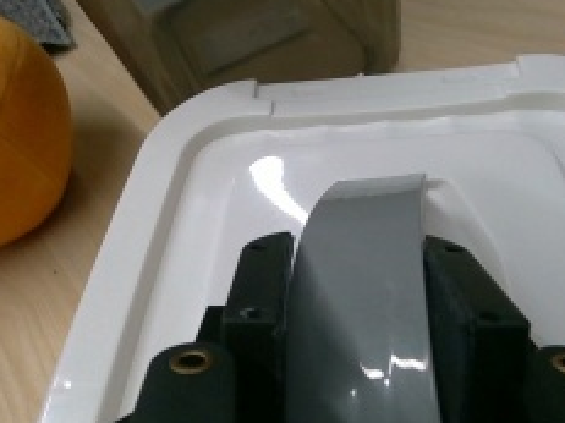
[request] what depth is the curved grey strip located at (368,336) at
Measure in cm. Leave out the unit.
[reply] 7.9
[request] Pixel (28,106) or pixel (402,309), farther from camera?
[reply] pixel (28,106)
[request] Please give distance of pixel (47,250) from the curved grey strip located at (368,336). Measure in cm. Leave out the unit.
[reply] 23.0
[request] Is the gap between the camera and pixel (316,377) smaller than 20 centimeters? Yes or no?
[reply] Yes.
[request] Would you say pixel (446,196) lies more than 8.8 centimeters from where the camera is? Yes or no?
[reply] Yes.
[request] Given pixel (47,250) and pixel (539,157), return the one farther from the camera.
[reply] pixel (47,250)
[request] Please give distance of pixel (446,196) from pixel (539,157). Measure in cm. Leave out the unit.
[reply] 3.2
